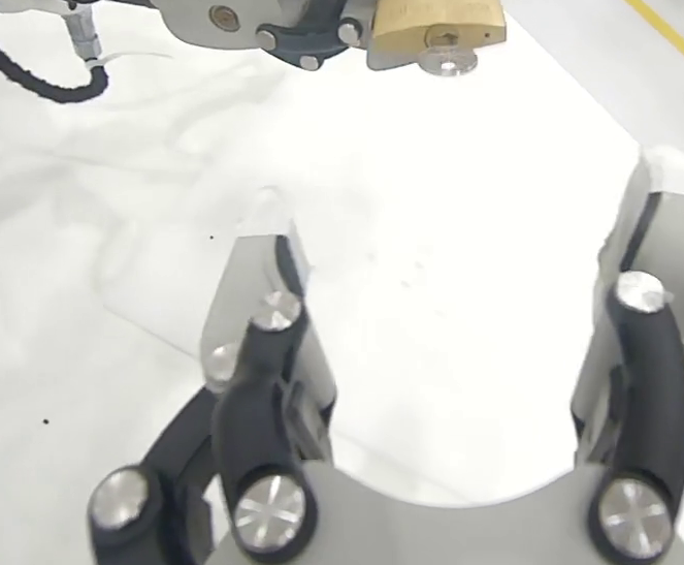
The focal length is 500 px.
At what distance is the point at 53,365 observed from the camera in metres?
0.31

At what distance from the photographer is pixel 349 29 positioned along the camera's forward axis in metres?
0.18

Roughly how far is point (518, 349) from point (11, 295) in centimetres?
31.3

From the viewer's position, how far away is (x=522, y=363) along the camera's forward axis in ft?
1.11

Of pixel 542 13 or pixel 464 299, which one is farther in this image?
pixel 542 13

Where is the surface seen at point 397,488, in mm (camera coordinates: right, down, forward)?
(35, 118, 309)

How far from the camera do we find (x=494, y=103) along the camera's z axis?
406 millimetres

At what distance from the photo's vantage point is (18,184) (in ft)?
1.08

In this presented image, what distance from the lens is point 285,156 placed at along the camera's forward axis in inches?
14.19

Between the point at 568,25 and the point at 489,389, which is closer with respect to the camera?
the point at 489,389

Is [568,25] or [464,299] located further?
[568,25]

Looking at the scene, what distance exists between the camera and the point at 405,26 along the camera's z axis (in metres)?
0.16

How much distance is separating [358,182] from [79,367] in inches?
7.95

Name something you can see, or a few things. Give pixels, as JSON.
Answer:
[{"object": "key", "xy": [448, 60]}]

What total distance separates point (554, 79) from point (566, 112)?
0.04 meters

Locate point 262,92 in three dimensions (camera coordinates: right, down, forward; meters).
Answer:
(-0.059, -0.144, 0.374)

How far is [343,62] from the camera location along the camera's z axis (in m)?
0.39

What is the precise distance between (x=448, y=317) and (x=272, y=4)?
0.755 feet
